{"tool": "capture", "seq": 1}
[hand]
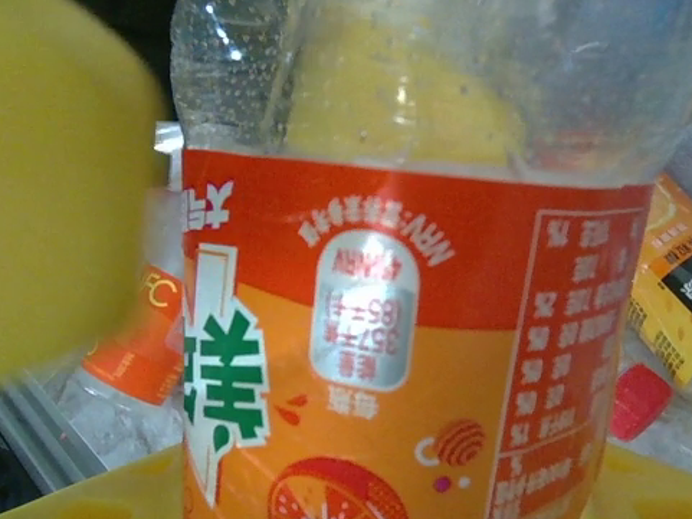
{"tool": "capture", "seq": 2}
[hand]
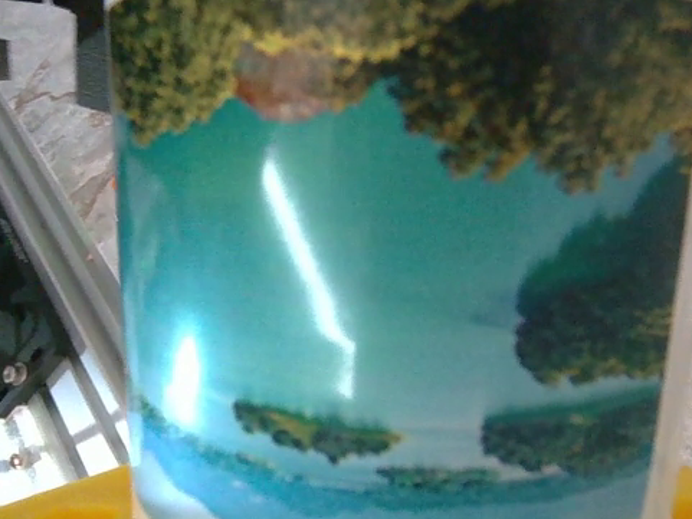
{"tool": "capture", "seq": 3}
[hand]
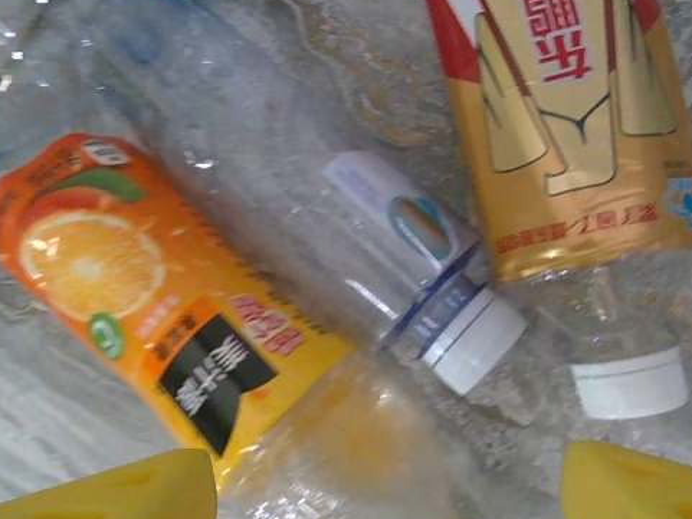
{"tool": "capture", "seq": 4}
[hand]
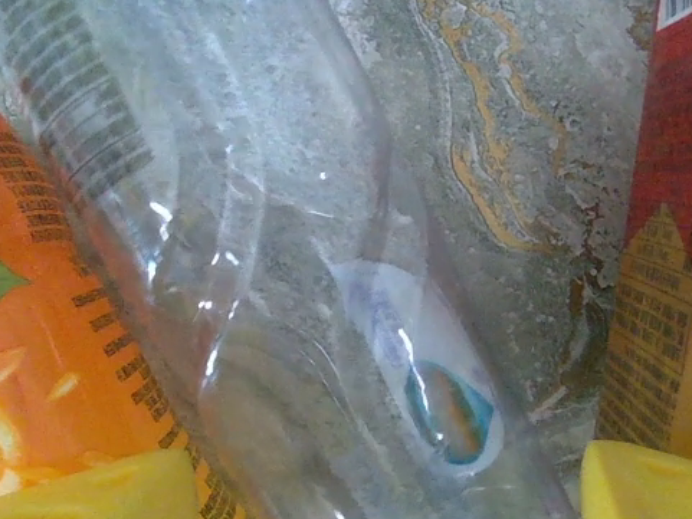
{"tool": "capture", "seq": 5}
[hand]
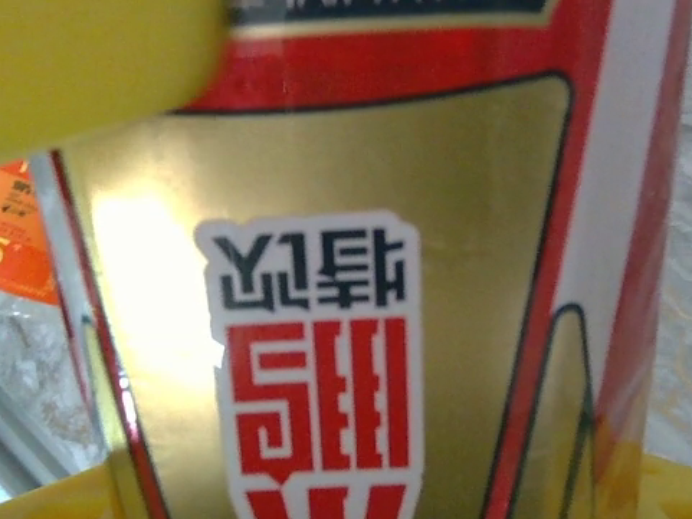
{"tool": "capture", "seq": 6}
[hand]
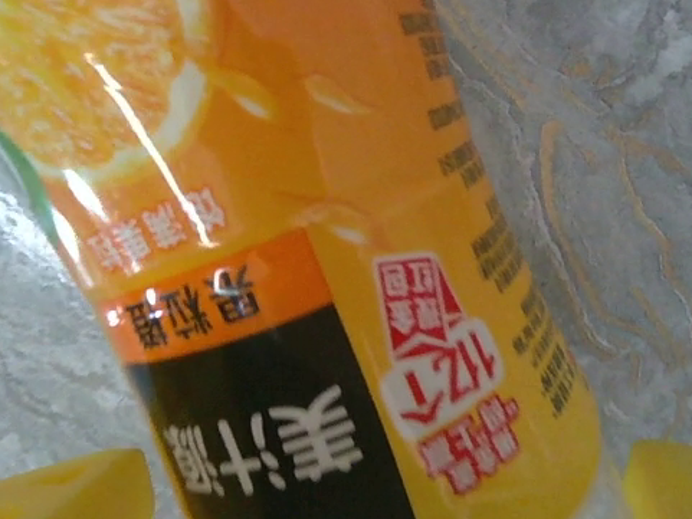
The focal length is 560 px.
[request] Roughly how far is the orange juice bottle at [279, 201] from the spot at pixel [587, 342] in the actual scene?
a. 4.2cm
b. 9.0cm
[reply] b
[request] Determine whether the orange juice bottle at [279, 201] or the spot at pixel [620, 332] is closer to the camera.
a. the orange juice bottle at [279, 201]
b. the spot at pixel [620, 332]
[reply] a
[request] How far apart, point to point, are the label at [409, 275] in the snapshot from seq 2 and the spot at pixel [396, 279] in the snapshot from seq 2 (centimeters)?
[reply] 0.1cm.
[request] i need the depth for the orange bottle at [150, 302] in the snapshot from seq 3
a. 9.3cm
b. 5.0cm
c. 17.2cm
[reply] c
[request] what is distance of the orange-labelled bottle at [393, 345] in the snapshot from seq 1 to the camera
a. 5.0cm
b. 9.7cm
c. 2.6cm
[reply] a
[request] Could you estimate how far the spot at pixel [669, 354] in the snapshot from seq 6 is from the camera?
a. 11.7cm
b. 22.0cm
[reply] a
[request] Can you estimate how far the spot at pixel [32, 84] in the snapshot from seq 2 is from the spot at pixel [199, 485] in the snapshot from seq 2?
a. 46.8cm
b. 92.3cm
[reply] a
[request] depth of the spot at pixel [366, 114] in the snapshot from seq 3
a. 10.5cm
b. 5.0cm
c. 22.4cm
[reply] c
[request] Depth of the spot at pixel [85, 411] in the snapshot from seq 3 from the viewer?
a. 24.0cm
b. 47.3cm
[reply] a
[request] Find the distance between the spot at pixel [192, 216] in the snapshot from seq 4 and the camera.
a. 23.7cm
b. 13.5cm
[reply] b
